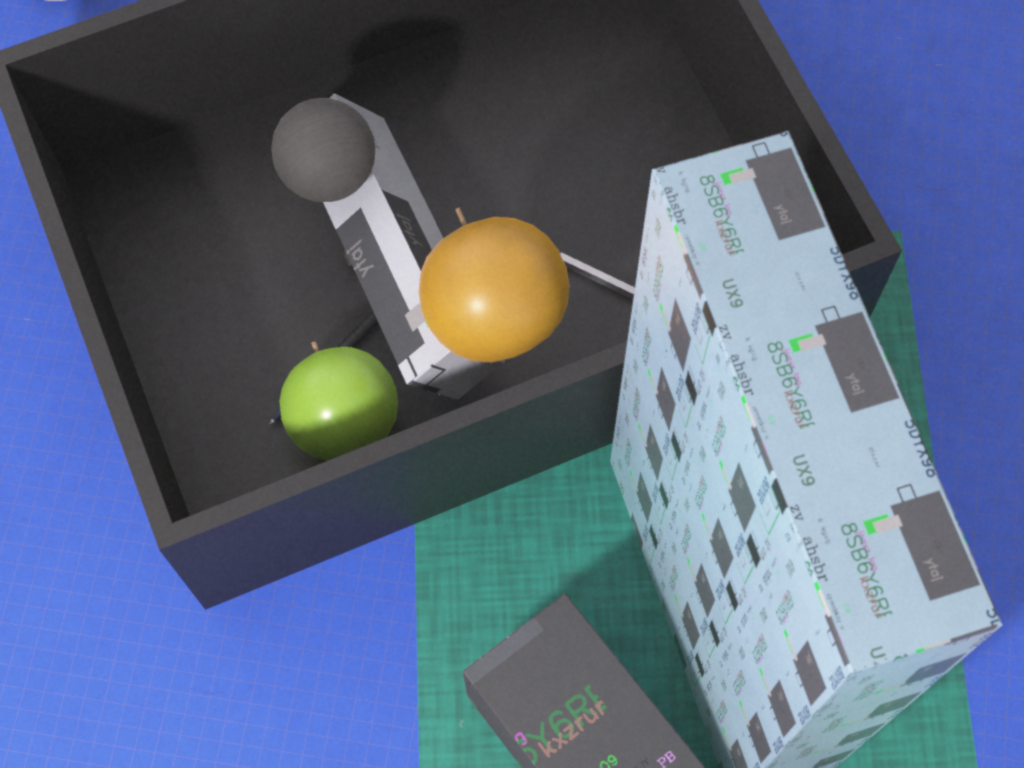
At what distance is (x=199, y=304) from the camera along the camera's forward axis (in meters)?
0.954

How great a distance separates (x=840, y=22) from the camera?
102.5cm

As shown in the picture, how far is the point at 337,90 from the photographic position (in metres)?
1.006

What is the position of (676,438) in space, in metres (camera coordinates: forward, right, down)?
(0.711, 0.072, 0.024)

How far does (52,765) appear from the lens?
860 millimetres

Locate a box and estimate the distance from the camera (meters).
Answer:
[781,472], 0.562 meters

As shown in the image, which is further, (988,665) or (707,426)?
(988,665)

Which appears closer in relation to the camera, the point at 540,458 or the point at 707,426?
the point at 707,426

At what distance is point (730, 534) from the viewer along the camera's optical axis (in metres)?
0.659

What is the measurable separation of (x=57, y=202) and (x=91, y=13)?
0.222 meters

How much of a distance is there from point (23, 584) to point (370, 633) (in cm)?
19.4

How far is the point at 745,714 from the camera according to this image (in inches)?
29.13

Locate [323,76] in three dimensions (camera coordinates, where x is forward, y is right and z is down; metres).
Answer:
(1.010, -0.117, -0.191)

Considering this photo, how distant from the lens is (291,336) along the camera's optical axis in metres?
0.946

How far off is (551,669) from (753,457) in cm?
26.2

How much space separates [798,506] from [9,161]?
62.1 centimetres

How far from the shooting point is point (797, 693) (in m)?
0.623

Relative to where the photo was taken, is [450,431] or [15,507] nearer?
[450,431]
